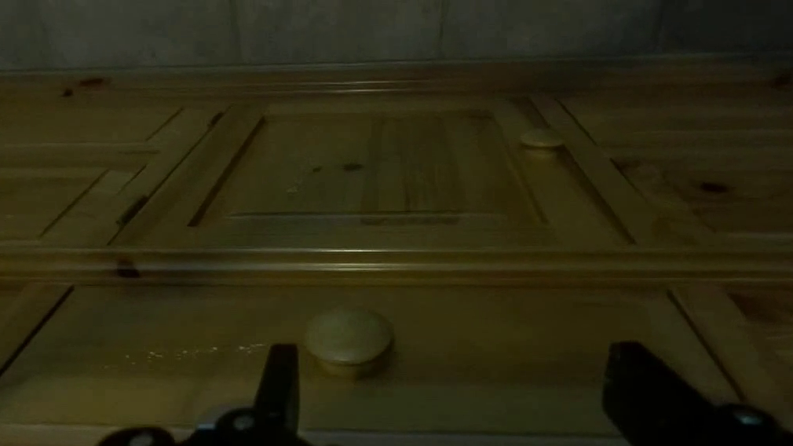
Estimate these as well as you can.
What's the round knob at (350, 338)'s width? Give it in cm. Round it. 5 cm.
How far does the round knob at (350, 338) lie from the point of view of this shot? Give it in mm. 293 mm.
